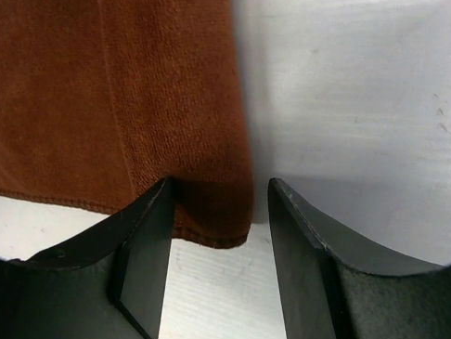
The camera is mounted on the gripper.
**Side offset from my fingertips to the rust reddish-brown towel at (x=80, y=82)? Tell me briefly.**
About 69 millimeters to the left, I think.

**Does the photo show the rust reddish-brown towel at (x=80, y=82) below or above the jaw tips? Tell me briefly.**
In the photo, the rust reddish-brown towel at (x=80, y=82) is above the jaw tips.

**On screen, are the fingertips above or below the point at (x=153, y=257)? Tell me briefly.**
In the frame, the fingertips are above the point at (x=153, y=257).

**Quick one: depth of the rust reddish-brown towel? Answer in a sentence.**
The rust reddish-brown towel sits about 178 millimeters away.

